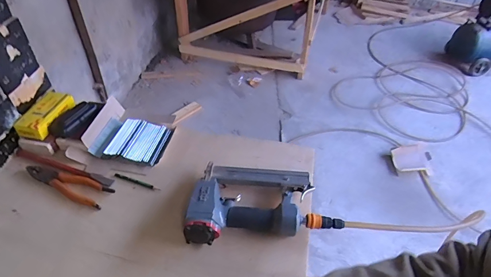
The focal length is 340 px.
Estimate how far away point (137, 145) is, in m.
0.742
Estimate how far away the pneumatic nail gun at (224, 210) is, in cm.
62.1
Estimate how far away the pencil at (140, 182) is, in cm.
68.4
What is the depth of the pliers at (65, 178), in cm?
67.0
